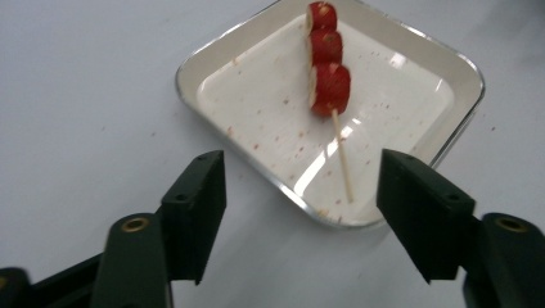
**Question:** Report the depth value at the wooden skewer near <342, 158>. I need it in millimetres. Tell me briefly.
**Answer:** 159 millimetres.

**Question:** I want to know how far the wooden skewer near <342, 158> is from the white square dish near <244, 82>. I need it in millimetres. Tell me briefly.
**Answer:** approx 82 millimetres

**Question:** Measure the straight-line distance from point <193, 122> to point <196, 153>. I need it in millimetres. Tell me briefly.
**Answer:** About 23 millimetres, straight-line.

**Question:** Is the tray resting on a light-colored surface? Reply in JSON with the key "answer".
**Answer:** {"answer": "yes"}

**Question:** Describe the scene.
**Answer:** A shallow, light-colored tray with a shiny rim sits on a pale surface. In it lies a thin wooden stick with red pieces threaded on one end, and small reddish crumbs are scattered around. Two black gripper fingers reach in from the lower left and right.

